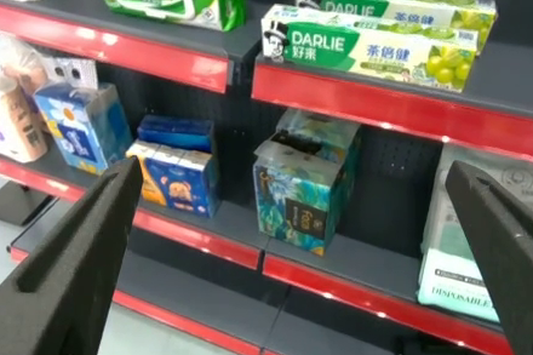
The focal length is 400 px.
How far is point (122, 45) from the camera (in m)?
0.47
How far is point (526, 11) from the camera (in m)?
0.49
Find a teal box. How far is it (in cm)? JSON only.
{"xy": [82, 112], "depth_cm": 67.5}
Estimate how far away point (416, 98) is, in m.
0.39
